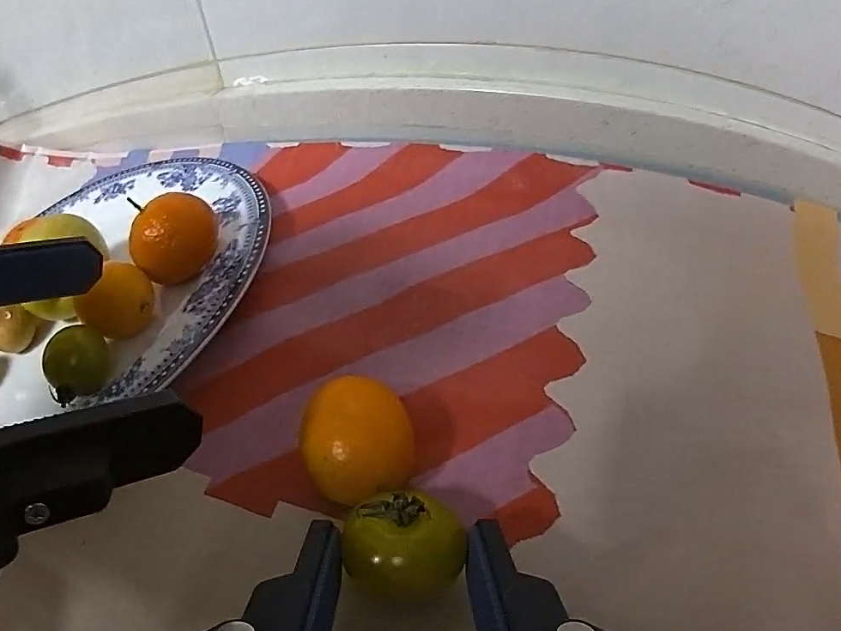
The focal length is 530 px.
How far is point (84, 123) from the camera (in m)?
0.29
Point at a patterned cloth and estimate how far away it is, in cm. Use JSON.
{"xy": [695, 403], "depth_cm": 15.2}
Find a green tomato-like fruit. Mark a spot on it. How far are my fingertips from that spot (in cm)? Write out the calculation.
Where the fingertips would meet: pixel (408, 537), depth ≈ 12.9 cm
Green tomato-like fruit: pixel (404, 547), depth ≈ 11.0 cm
Forward = object depth − fingertip depth = 11.0 − 12.9 = -1.9 cm
Right of the fingertips ≈ -0.1 cm
Down from the fingertips ≈ -0.3 cm
Straight-line distance = √(forward² + right² + down²) = √((-1.9)² + (-0.1)² + (-0.3)²) = 1.9 cm
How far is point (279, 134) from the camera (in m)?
0.26
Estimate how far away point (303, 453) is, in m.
0.14
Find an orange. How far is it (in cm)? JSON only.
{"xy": [358, 439], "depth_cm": 13.2}
